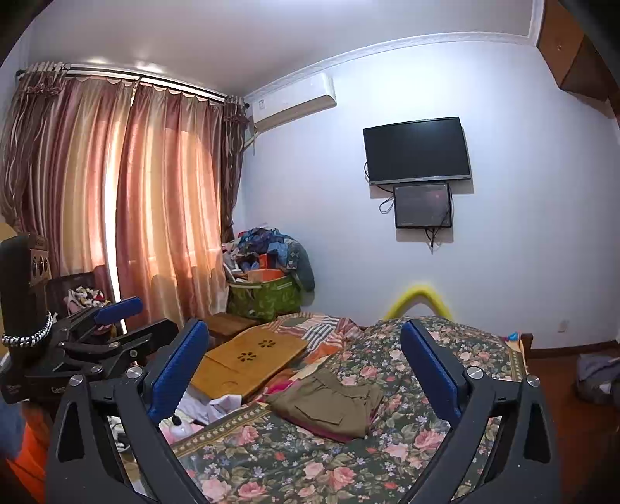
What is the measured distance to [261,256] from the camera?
1.897 m

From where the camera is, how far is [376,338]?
857 mm

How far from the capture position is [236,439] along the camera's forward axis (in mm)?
391

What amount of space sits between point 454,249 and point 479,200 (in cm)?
37.7

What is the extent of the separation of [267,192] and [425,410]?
2.094m

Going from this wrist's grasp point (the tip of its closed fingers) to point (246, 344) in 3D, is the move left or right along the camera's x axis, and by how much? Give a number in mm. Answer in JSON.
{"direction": "left", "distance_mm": 258}

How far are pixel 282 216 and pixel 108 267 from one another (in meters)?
1.504

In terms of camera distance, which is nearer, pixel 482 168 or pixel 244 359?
pixel 244 359

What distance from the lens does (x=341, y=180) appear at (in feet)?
5.775

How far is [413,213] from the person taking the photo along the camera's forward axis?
4.689ft

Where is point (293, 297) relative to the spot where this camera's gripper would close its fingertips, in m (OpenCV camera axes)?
(-0.083, 0.301, 1.858)

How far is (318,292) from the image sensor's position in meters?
2.000

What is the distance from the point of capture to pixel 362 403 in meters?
0.478

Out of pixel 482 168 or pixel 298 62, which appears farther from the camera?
pixel 298 62

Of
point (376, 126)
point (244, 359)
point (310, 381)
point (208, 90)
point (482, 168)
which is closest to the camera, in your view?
point (310, 381)

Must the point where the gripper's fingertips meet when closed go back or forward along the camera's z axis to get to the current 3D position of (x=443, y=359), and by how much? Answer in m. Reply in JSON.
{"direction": "back", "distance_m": 0.026}

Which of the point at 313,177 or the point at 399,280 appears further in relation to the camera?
the point at 313,177

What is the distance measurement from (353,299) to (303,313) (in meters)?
0.579

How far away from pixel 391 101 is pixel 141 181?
194.7 centimetres

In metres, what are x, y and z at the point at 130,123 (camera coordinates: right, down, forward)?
(-1.357, -1.047, 1.285)

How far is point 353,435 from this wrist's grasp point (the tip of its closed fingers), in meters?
0.444

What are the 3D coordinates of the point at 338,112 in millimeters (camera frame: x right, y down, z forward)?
(282, -1180, 1676)

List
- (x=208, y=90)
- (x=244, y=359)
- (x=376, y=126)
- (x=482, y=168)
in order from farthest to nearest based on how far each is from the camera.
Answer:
(x=208, y=90), (x=376, y=126), (x=482, y=168), (x=244, y=359)

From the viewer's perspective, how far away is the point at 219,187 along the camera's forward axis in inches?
81.82

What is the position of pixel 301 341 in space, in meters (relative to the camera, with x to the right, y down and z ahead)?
(-0.009, 0.382, 1.049)

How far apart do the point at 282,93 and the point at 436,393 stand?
2.292 metres

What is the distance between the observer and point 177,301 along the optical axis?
1562mm
